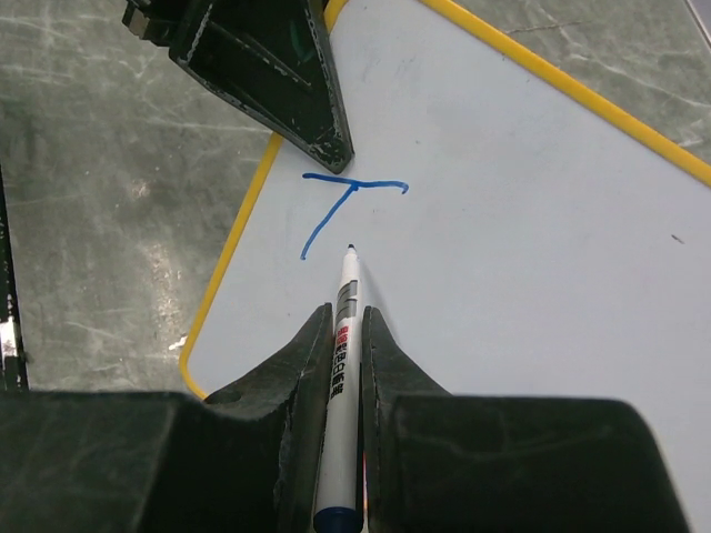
lens-to-pixel x=178, y=220 distance: 356 mm
lens-to-pixel x=607, y=41 distance: 468 mm
lens-to-pixel x=353, y=167 distance: 207 mm
lens-to-pixel x=622, y=205 distance: 180 mm
lens-to-pixel x=633, y=259 distance: 187 mm
lens-to-pixel x=519, y=292 distance: 209 mm
distance camera to pixel x=366, y=164: 205 mm
